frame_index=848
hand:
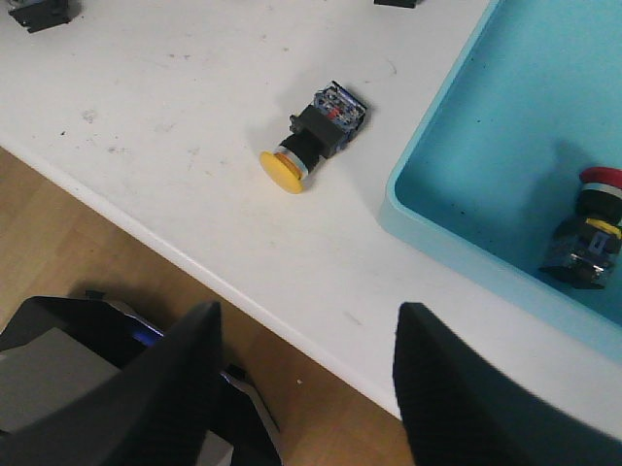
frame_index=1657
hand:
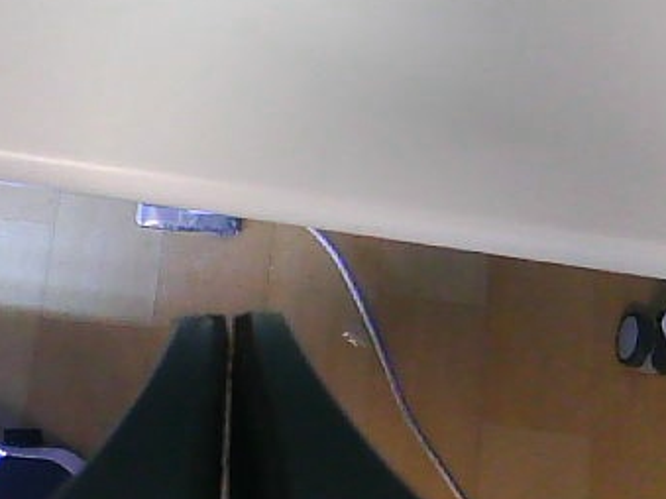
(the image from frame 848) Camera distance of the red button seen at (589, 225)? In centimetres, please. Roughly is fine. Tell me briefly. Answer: About 30 centimetres.
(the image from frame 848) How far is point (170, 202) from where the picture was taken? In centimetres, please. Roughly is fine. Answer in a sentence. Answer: The camera is 34 centimetres from point (170, 202).
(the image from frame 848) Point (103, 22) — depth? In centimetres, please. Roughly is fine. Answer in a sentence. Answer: I'd estimate 36 centimetres.
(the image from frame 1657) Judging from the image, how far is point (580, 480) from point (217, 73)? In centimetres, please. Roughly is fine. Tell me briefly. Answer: roughly 93 centimetres
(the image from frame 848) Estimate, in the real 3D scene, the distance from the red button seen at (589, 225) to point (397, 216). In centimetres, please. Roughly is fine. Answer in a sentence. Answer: That's roughly 14 centimetres.
